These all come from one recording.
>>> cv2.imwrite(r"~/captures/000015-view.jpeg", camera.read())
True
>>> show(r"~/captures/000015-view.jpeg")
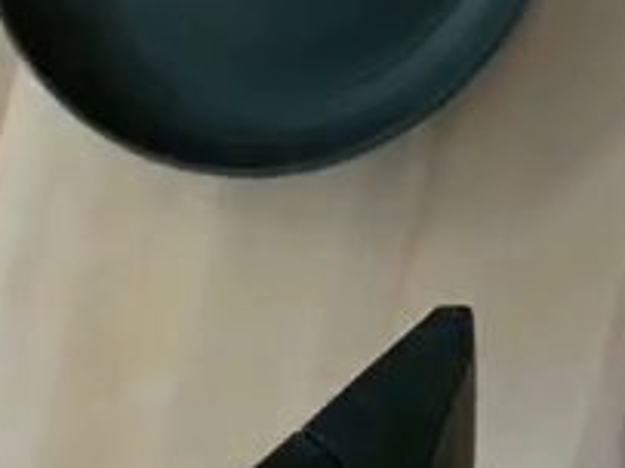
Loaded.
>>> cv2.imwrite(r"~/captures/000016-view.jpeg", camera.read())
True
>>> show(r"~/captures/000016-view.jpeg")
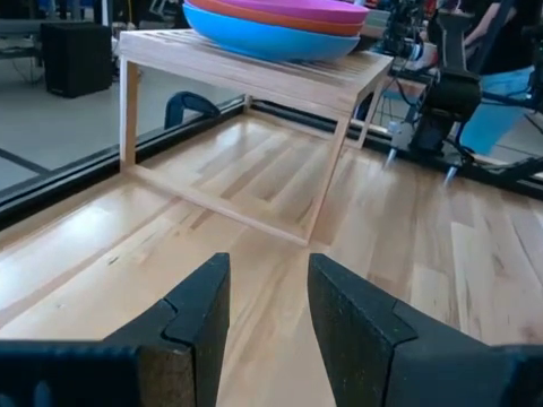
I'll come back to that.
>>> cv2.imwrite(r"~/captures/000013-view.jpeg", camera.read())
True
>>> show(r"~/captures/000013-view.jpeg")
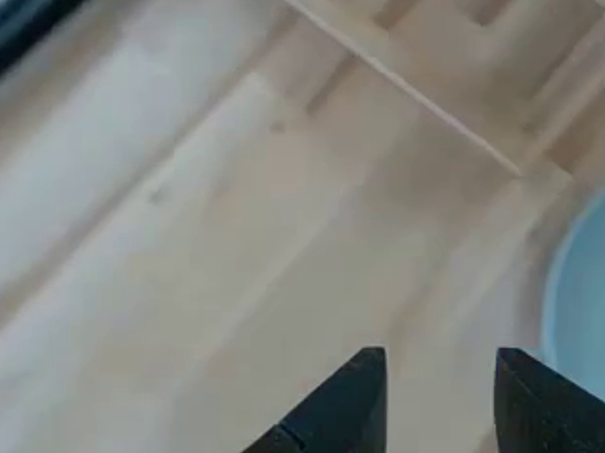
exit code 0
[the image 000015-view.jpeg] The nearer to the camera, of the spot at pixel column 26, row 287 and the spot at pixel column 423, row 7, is the spot at pixel column 423, row 7.
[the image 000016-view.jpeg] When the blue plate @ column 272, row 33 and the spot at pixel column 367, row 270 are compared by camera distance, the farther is the spot at pixel column 367, row 270.
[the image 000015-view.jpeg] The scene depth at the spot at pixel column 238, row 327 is 34.1 centimetres.
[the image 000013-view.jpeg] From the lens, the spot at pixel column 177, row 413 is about 31.0 centimetres away.
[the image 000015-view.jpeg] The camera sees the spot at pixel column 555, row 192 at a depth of 30.0 centimetres.
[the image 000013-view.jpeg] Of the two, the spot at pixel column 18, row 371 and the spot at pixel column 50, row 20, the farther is the spot at pixel column 50, row 20.
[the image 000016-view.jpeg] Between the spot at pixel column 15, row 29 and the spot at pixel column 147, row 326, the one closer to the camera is the spot at pixel column 147, row 326.
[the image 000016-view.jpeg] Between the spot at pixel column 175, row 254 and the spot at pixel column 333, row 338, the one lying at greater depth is the spot at pixel column 175, row 254.
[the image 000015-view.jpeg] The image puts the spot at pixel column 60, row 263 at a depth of 36.5 centimetres.
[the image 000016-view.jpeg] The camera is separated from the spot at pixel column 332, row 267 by 9.6 centimetres.
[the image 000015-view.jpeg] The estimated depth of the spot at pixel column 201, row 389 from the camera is 34.7 centimetres.
